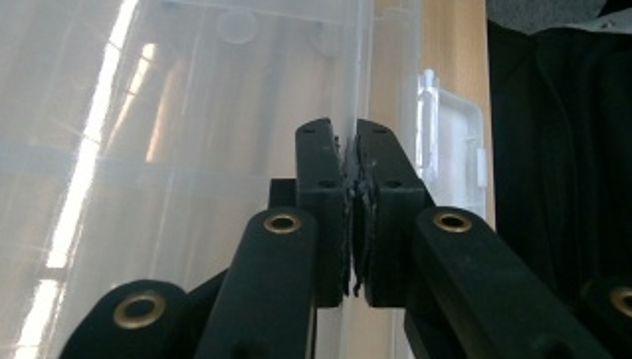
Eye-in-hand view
Let me know the depth of the spot at pixel (173,250).
A: 0.423 m B: 0.618 m C: 0.199 m D: 0.290 m
C
Let me know the depth of the spot at pixel (613,102).
A: 0.138 m B: 0.295 m C: 1.353 m D: 0.632 m
B
Let me know the depth of the spot at pixel (567,131).
A: 0.146 m B: 0.035 m C: 0.071 m D: 0.300 m
D
Let me know the depth of the spot at pixel (135,207).
A: 0.290 m B: 0.204 m C: 0.144 m D: 0.101 m
B
Let me know the depth of the spot at pixel (484,86).
A: 0.579 m B: 1.095 m C: 0.306 m
C
Let me know the depth of the spot at pixel (179,209).
A: 0.432 m B: 0.206 m
B
